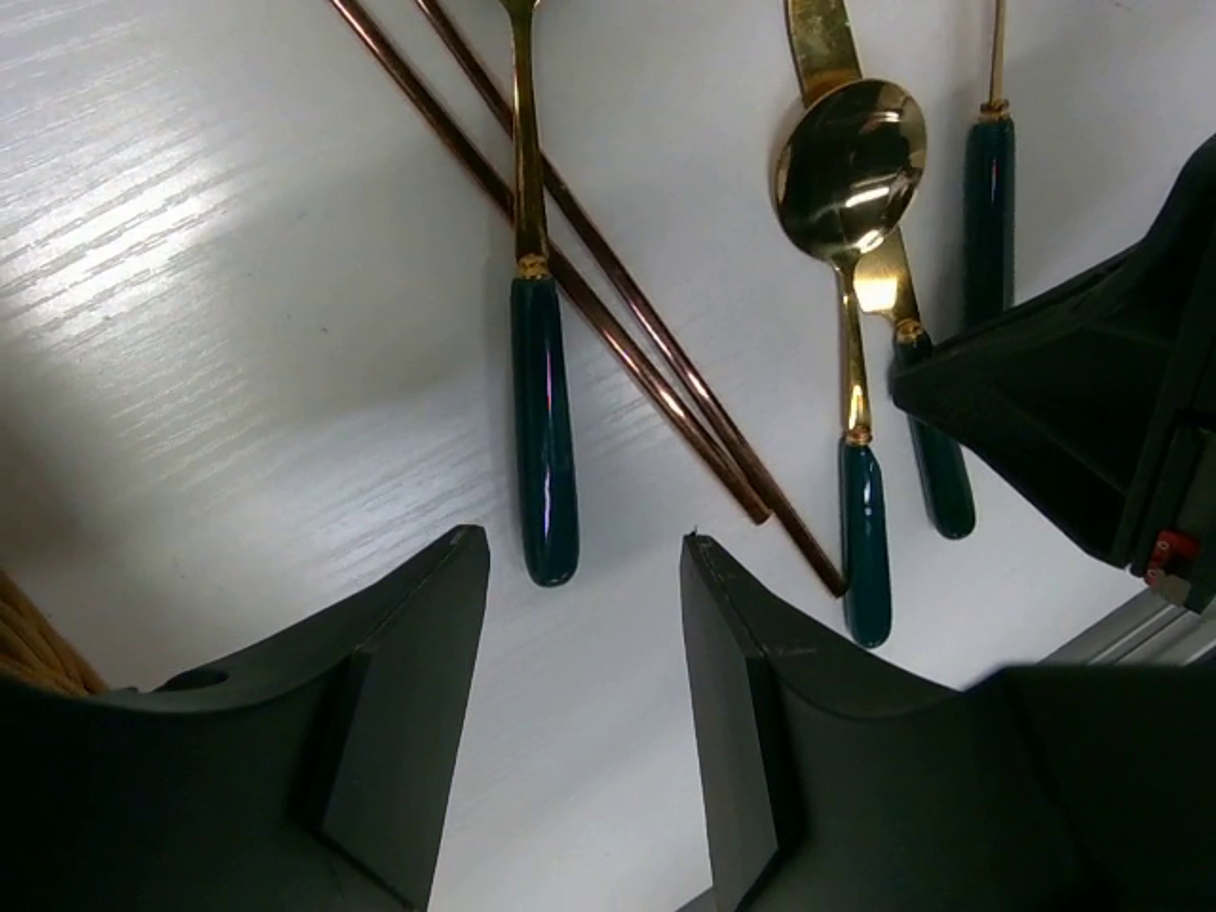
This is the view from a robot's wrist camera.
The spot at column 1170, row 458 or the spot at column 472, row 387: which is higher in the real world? The spot at column 1170, row 458
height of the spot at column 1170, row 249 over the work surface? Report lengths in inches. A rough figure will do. About 3 in
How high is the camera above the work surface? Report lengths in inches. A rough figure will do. About 7 in
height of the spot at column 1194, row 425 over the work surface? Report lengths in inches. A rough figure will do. About 4 in
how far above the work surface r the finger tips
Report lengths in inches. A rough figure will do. About 2 in
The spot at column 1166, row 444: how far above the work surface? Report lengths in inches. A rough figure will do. About 4 in
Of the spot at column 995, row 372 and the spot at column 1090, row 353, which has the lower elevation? The spot at column 995, row 372
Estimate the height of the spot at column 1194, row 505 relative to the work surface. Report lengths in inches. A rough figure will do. About 4 in
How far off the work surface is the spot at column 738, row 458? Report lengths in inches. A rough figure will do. About 0 in
